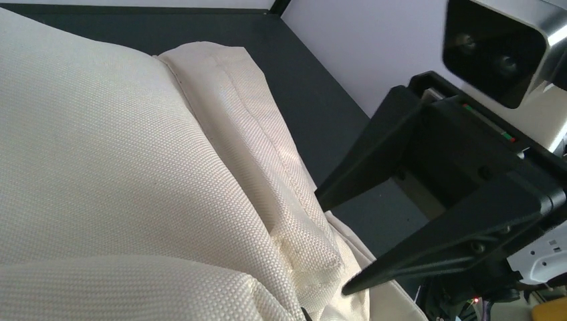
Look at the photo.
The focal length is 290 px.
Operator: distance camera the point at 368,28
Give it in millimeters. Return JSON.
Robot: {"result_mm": 730}
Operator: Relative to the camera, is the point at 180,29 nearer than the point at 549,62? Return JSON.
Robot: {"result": false}
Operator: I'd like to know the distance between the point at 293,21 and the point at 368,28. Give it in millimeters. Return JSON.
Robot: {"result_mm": 224}
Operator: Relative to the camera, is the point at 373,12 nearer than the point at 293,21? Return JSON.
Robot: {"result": true}
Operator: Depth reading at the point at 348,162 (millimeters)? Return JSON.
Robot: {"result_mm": 157}
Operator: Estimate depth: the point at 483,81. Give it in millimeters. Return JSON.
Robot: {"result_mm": 126}
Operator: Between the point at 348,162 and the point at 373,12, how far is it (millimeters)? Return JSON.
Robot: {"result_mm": 691}
